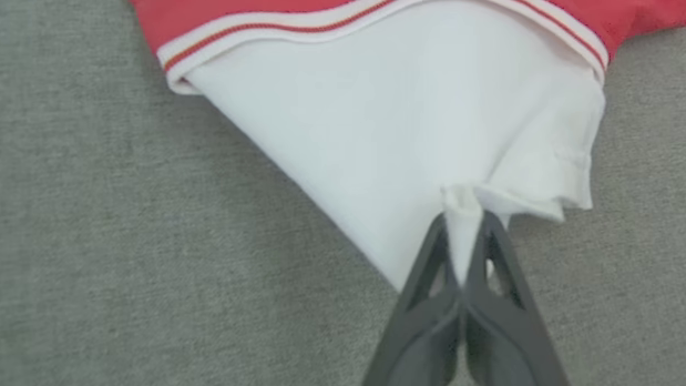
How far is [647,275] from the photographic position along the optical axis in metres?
0.177

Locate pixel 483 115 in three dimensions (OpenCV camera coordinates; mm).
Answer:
(38, -21, 146)

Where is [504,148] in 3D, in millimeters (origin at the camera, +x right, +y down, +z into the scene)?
(44, -12, 146)

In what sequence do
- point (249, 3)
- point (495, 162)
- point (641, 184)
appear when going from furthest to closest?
point (641, 184) → point (249, 3) → point (495, 162)

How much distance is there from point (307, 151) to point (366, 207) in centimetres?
2.3

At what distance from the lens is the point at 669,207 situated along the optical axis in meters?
0.191

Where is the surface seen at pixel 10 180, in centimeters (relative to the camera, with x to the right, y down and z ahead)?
(-8.4, -0.4, 15.6)

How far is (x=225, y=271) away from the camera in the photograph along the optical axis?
15.6 centimetres

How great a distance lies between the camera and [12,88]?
16.6 centimetres

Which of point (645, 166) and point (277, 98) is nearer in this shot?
point (277, 98)

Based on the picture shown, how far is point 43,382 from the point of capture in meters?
0.141

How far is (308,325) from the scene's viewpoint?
0.503ft

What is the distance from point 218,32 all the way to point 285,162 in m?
0.045

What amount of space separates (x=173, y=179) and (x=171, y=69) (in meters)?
0.031

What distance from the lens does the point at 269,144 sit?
0.500ft

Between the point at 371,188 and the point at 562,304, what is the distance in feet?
0.256

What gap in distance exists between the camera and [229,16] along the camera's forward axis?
16.6cm

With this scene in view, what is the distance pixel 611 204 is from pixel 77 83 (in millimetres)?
176

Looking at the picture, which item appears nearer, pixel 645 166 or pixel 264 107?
pixel 264 107

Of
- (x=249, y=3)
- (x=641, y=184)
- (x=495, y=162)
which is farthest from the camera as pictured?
(x=641, y=184)

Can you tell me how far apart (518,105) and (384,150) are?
4.4 centimetres

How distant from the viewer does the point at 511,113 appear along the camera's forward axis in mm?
151
